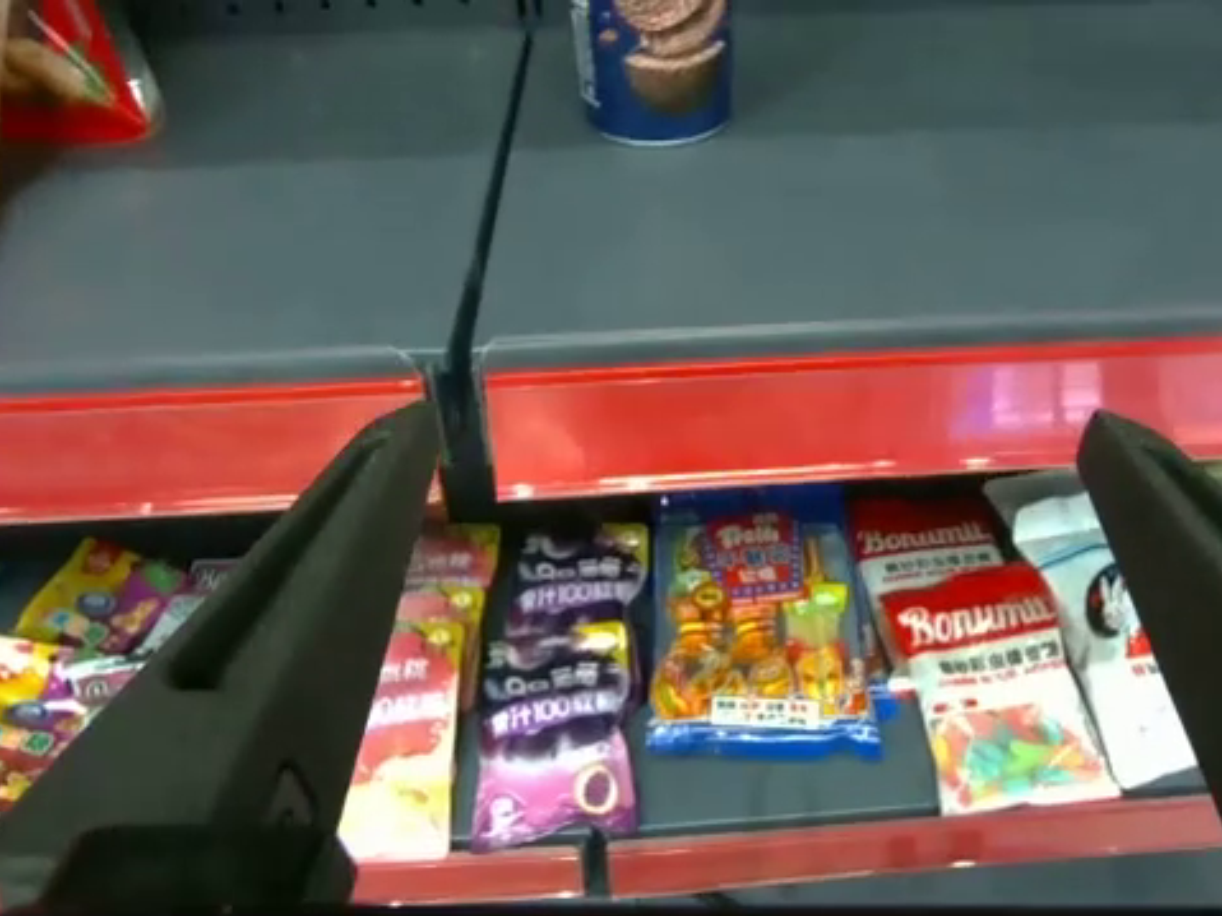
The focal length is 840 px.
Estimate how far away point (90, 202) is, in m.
0.33
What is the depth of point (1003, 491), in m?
0.69
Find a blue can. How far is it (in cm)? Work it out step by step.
Location: (654, 42)
Edges: (580, 72), (730, 72)
Apparent span = 730 − 580 = 150 px
Real span ≈ 6.2 cm
Depth = focal length × real span ÷ apparent span = 840 × 6.2 ÷ 150 = 34.7 cm
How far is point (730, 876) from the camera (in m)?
0.56
